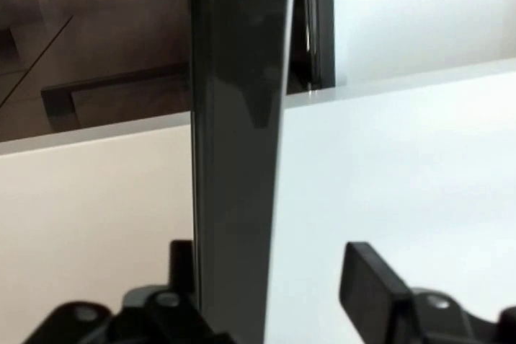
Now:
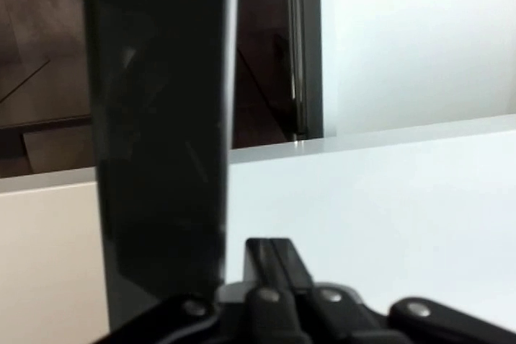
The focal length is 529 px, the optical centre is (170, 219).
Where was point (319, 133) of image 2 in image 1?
[331, 82]
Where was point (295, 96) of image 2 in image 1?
[309, 47]
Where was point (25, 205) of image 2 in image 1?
[83, 155]
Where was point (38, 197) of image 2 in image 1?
[94, 148]
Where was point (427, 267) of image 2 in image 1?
[426, 197]
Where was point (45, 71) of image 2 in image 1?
[69, 29]
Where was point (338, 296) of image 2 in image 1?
on the gripper
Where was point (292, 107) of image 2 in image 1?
[307, 58]
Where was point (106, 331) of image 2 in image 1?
[151, 260]
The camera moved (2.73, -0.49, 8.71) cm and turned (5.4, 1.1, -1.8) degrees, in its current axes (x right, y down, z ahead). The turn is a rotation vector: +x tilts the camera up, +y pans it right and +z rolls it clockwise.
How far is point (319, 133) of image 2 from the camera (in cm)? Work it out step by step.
Match in image 1: (331, 82)
Lens distortion: small
Corrected for the turn = (331, 82) rotated by (-5.4, -1.1, 1.8) degrees = (320, 139)
Parallax in y = 139 − 133 = 6 px, too small to triangulate
Estimated depth ≈ 50.6 cm
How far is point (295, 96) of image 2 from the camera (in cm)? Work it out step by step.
Match in image 1: (309, 47)
Lens distortion: small
Corrected for the turn = (309, 47) rotated by (-5.4, -1.1, 1.8) degrees = (299, 105)
Parallax in y = 105 − 96 = 9 px, too small to triangulate
Estimated depth ≈ 53.8 cm
